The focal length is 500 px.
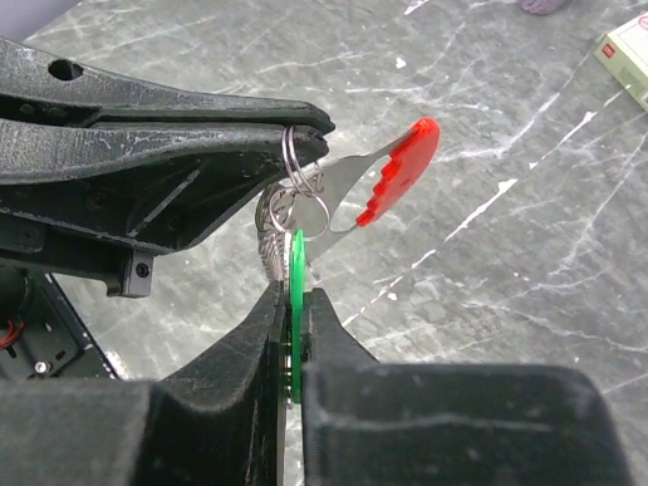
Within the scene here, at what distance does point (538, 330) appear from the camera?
466 millimetres

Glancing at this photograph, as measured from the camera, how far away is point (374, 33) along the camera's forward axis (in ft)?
1.823

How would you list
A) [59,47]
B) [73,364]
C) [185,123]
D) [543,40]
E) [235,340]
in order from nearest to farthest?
[235,340] → [185,123] → [73,364] → [543,40] → [59,47]

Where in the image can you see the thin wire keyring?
(293, 156)

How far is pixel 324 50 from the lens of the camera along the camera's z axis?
0.554 meters

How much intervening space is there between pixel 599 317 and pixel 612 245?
0.073 metres

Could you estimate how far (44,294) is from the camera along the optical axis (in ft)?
1.614

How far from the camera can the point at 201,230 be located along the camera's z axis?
0.191m

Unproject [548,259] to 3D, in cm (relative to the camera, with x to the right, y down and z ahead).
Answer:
(21.8, 1.6, 48.1)

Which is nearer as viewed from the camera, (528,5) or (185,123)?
(185,123)

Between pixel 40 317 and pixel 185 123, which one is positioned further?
pixel 40 317

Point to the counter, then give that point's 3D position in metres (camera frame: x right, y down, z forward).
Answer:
(499,276), at (0.170, 0.033, 0.480)

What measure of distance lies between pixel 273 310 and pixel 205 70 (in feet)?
1.646

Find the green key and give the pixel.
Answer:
(295, 265)

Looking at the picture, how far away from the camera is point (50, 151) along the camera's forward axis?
0.141 meters

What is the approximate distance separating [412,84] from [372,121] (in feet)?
0.204

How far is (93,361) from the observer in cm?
47.9

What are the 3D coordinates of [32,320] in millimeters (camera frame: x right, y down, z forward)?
(-289, 77, 484)

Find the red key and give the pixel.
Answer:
[397, 173]

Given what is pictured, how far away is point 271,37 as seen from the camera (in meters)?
0.563

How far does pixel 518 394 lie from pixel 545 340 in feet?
1.568
